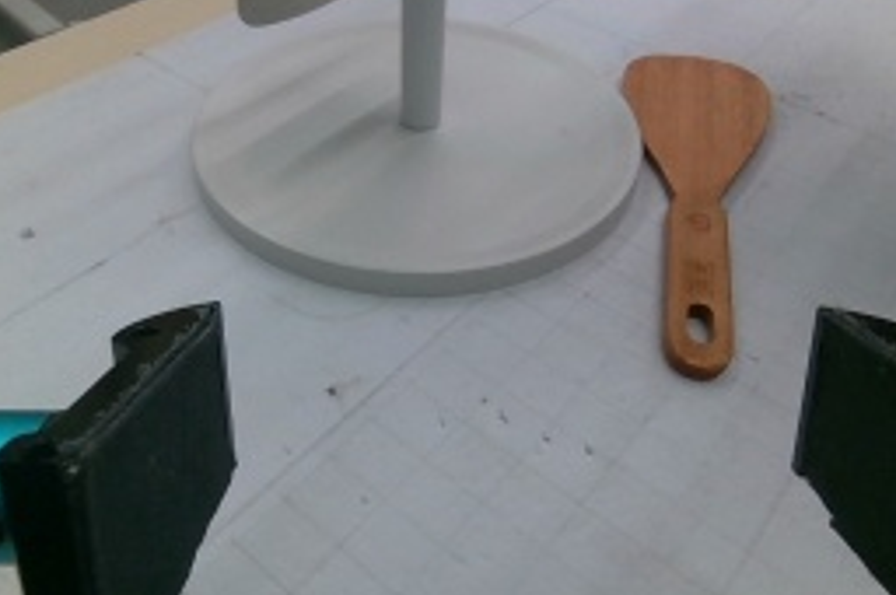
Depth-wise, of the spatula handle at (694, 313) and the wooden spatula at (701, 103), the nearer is the spatula handle.
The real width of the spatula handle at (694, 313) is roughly 24 mm.
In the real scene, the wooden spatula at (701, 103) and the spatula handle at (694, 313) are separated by 147 mm, point to point.
